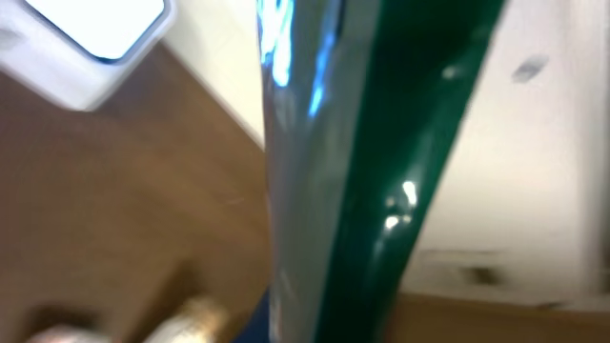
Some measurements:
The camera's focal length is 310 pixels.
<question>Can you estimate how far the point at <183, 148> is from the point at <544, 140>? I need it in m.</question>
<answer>I'd say 0.392 m.</answer>
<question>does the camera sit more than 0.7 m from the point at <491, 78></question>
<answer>no</answer>
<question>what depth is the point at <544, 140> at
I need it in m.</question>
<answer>It's roughly 0.308 m from the lens.</answer>
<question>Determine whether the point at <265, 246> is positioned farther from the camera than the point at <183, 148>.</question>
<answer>yes</answer>
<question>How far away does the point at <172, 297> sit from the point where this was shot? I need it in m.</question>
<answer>The point at <172, 297> sits about 0.336 m away.</answer>
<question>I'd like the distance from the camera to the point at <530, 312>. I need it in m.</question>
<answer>Its depth is about 0.622 m.</answer>
